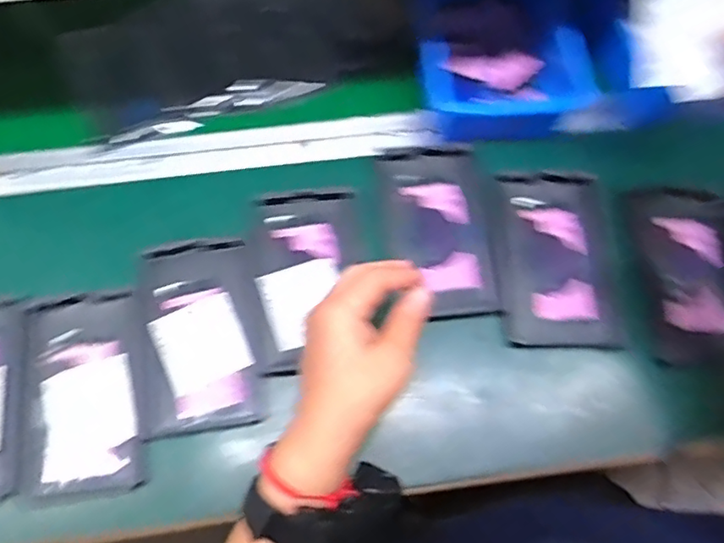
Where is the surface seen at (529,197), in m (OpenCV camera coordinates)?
(0.154, -0.068, 0.546)

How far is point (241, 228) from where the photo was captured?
1.671 feet

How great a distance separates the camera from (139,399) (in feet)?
1.514

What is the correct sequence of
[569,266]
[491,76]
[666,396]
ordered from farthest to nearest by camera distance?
[491,76] > [569,266] > [666,396]

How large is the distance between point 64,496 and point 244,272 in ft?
0.718

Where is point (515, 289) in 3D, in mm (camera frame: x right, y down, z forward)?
(131, 16, 511)

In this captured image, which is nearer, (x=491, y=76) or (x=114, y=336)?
(x=114, y=336)

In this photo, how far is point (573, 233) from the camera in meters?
0.529

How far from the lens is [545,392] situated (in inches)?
18.93

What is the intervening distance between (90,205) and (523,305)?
0.397m

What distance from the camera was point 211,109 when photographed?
1.831 ft

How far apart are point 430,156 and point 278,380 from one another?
240 millimetres

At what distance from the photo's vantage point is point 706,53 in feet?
1.473

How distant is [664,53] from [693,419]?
28.2 centimetres

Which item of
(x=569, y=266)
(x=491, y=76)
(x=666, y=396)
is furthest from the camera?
(x=491, y=76)

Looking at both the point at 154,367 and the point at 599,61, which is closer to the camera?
the point at 154,367

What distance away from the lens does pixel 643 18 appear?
45.0cm

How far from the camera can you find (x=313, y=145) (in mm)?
562

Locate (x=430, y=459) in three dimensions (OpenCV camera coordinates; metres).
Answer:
(0.054, 0.147, 0.463)

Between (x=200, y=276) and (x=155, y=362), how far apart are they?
0.263ft

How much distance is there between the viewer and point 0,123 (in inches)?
22.56

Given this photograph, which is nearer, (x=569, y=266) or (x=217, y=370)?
(x=217, y=370)

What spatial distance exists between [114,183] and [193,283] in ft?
0.430
